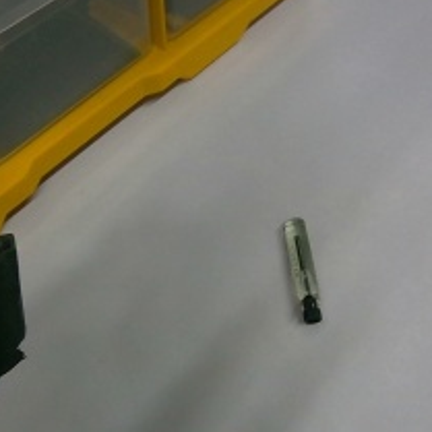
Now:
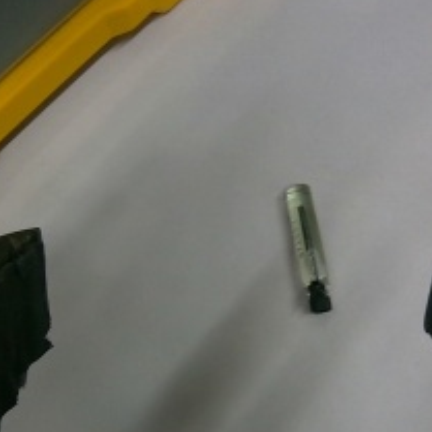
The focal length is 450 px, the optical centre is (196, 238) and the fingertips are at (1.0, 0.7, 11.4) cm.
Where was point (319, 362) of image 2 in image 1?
[311, 366]
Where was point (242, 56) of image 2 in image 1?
[251, 116]
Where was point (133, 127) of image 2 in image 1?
[158, 167]
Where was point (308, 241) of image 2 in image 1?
[302, 264]
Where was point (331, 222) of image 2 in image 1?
[322, 249]
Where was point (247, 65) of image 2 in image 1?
[254, 123]
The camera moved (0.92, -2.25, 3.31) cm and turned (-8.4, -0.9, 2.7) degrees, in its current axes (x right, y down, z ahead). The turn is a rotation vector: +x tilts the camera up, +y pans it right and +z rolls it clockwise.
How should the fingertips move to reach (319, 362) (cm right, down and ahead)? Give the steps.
In image 1: (311, 366)
Lens distortion: small
With the camera's turn undone = (311, 366) rotated by (8.4, 0.9, -2.7) degrees = (319, 292)
Disparity in y = 292 - 362 = -70 px
Pixels from centre = 292 - 238 = 54 px
Depth = (focal length * move down - pixels from centre * move ahead) / disparity = (450 * (-2.25) - 54 * 3.31) / (-70) = (-1012.5 - 178.74) / (-70) = -1191.24 / (-70) = 17.0 cm
Right of the camera = (x - centre x) * depth / focal length = (319 - 196) * 17.0 / 450 = 4.6 cm
Down from the camera = (y - centre y) * depth / focal length = (362 - 238) * 17.0 / 450 = 4.7 cm
From the fingertips = (right, down, depth) - fingertips = (4.6, 4.7, 17.0) - (1.0, 0.7, 11.4) = (3.6, 4.0, 5.6) cm
Would the fingertips close on that exact spot? no
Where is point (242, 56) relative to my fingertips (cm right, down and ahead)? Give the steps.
In image 1: (251, 116)
Lens distortion: small
With the camera's turn undone = (251, 116) rotated by (8.4, 0.9, -2.7) degrees = (254, 39)
Disparity in y = 39 - 56 = -17 px
Pixels from centre = 39 - 238 = -199 px
Depth = (focal length * move down - pixels from centre * move ahead) / disparity = (450 * (-2.25) - (-199) * 3.31) / (-17) = (-1012.5 - (-658.69)) / (-17) = -353.81 / (-17) = 20.8 cm
Right of the camera = (x - centre x) * depth / focal length = (242 - 196) * 20.8 / 450 = 2.1 cm
Down from the camera = (y - centre y) * depth / focal length = (56 - 238) * 20.8 / 450 = -8.4 cm
From the fingertips = (right, down, depth) - fingertips = (2.1, -8.4, 20.8) - (1.0, 0.7, 11.4) = (1.1, -9.1, 9.4) cm
Would the fingertips close on that exact spot? no
